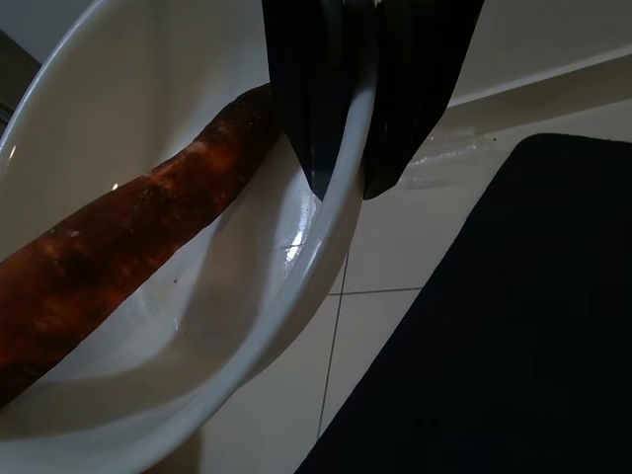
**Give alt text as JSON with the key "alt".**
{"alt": "Black gripper fingers at the rim of a white bowl holding a long orange-brown carrot"}

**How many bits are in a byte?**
Eight bits

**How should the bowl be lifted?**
Grip the rim firmly and keep it level so nothing rolls out.

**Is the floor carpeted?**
No, the floor is tiled.

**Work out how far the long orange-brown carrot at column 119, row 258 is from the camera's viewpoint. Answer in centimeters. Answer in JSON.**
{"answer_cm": 9.9}

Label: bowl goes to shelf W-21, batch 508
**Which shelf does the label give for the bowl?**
Shelf W-21

